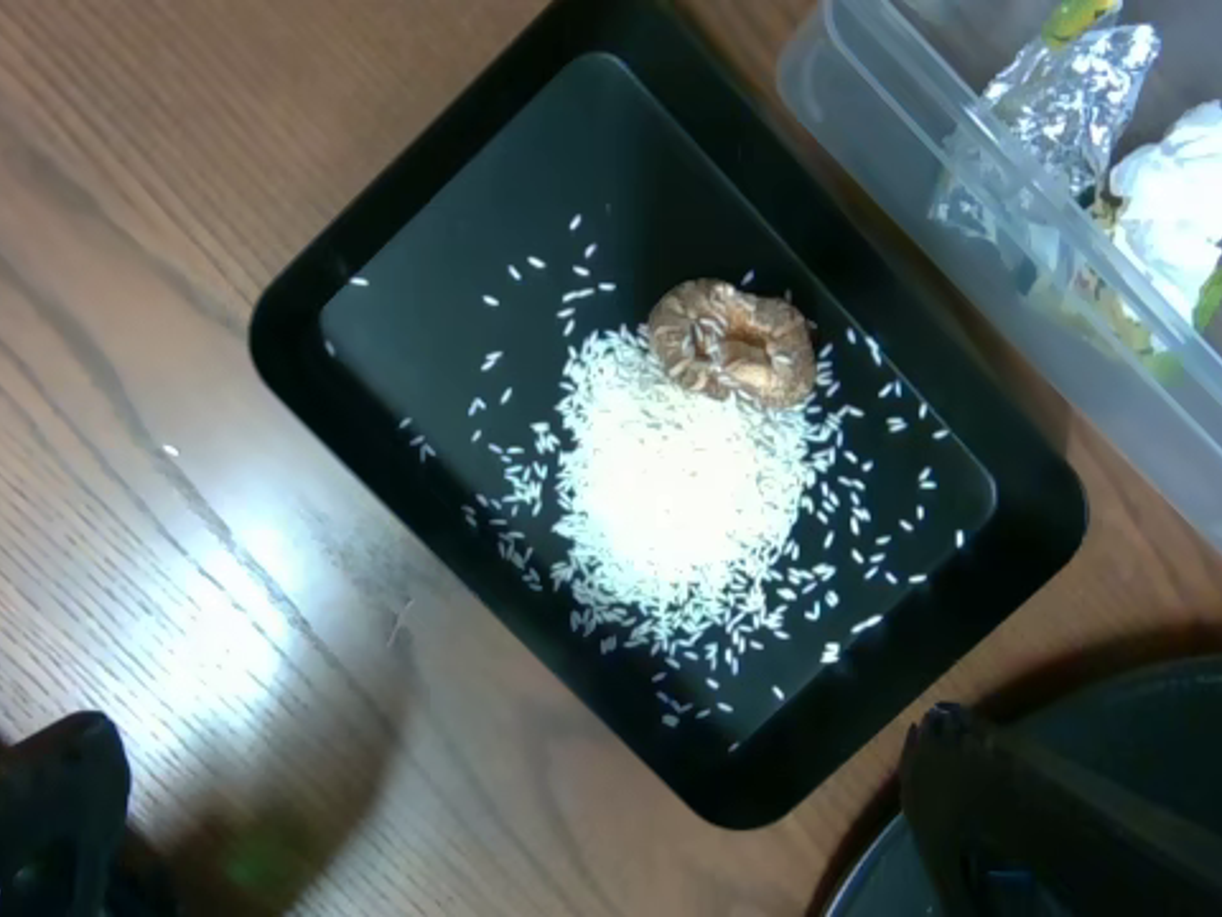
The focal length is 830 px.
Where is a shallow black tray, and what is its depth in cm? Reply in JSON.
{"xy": [309, 332], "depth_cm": 32.0}
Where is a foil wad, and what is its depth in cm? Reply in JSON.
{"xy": [1062, 92], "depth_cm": 29.4}
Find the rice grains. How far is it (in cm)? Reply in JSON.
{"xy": [678, 485], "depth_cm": 32.8}
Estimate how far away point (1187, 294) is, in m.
0.302
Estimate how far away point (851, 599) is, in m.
0.339
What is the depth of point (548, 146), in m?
0.314
